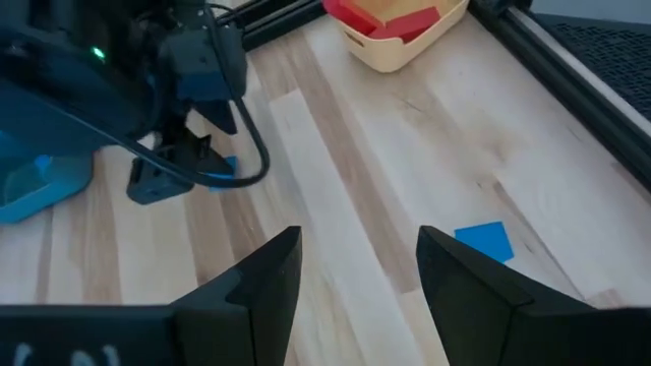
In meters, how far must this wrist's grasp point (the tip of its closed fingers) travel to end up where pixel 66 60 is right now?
0.161

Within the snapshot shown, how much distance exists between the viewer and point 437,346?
0.849 ft

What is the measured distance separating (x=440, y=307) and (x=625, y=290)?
0.252 metres

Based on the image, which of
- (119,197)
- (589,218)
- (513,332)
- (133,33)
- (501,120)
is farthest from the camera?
(119,197)

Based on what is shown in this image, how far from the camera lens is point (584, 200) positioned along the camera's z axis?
10.92 inches

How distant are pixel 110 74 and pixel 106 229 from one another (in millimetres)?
284

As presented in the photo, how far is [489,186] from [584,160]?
8.5 cm

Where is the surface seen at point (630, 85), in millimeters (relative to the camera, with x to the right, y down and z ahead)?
(542, -182, 590)

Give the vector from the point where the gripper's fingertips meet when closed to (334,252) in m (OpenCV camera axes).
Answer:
(-0.007, 0.044, 0.201)

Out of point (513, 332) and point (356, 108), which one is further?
point (356, 108)

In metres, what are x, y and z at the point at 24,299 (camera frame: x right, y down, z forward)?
(-0.348, 0.129, 0.371)

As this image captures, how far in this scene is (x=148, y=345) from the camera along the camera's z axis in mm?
36

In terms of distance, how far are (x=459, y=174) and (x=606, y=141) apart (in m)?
0.128

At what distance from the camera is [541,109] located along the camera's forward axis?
322mm

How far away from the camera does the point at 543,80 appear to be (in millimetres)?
330

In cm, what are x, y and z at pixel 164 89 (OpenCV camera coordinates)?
(-12.3, -7.1, 24.1)

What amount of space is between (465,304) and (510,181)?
26.2 cm

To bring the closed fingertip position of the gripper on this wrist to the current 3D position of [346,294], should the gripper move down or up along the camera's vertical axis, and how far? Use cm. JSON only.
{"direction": "down", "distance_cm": 7.7}

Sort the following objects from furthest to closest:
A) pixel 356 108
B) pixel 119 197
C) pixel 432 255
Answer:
pixel 119 197
pixel 356 108
pixel 432 255

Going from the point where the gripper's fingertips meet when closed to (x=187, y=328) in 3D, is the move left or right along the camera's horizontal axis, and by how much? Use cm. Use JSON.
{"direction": "left", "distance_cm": 2.6}

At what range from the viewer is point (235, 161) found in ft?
1.259

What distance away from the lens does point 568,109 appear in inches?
12.39

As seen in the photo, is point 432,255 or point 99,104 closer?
point 432,255

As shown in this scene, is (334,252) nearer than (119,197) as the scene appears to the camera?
Yes

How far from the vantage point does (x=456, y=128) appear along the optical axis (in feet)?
1.099

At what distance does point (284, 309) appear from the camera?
0.265 ft

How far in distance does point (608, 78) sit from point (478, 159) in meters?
0.505
